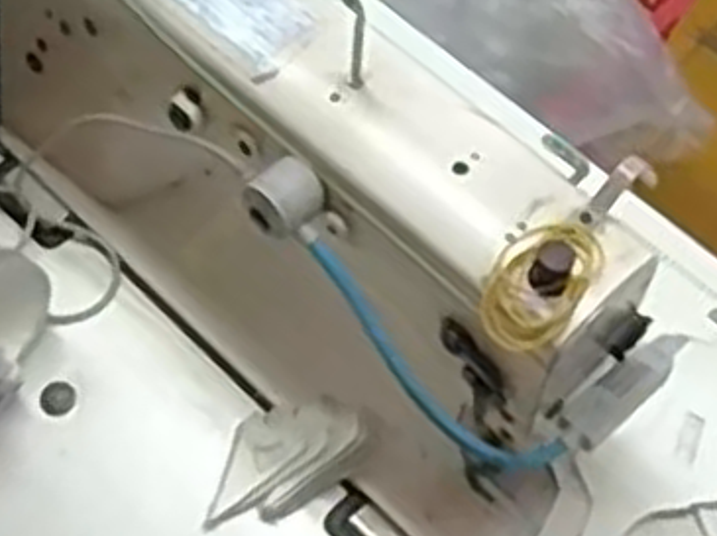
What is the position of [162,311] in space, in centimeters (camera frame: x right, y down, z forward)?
(-12.5, 2.7, 85.3)

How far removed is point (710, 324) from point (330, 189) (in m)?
0.30

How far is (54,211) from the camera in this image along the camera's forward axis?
0.87 meters

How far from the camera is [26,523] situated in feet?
2.62

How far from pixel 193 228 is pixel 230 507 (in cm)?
18.6

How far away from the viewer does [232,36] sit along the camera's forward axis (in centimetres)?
69.8

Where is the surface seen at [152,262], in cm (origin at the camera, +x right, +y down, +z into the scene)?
(-13.4, -0.4, 86.6)

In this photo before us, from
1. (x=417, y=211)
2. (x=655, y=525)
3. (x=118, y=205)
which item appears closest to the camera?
(x=417, y=211)

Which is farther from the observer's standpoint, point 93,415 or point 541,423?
point 93,415

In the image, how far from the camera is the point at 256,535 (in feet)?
2.59

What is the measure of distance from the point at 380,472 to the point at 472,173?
0.747ft

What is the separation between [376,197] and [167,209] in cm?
27.2

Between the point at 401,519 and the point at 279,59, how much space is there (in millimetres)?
287

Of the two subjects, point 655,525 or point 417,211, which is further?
point 655,525

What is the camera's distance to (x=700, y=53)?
5.965 feet

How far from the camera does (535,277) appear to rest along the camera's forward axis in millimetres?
626

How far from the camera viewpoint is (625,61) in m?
1.18

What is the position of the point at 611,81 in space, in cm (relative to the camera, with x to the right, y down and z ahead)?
(22.2, -16.4, 117.4)

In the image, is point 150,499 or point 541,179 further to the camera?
point 150,499

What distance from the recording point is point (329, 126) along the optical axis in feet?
2.18

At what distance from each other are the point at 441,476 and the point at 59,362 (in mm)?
245

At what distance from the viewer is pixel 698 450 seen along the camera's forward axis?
815 millimetres

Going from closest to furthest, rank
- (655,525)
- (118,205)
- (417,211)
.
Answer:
(417,211), (655,525), (118,205)
